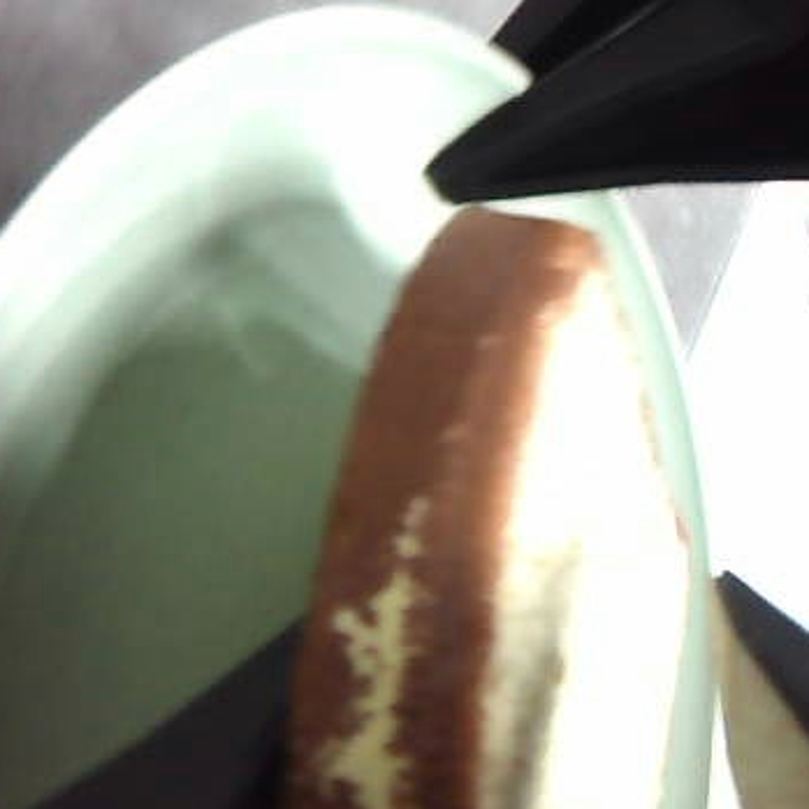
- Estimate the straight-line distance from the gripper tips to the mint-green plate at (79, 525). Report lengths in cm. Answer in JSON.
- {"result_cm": 8.1}
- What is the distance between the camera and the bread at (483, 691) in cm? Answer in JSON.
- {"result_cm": 8.1}
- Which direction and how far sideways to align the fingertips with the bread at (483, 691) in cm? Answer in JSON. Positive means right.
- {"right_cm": -0.6}
